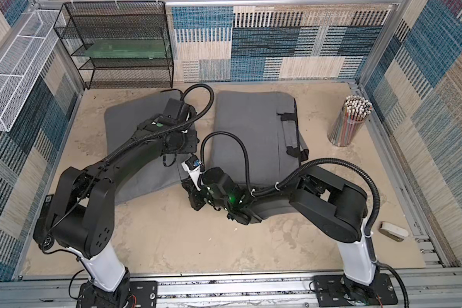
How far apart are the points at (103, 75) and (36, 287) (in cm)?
75.5
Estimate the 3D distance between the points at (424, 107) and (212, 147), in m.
0.682
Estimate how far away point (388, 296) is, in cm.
74.8
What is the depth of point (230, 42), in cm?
112.6
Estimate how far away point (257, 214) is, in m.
0.679
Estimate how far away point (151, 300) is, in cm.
74.3
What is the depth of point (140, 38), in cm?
110.4
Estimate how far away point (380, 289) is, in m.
0.756
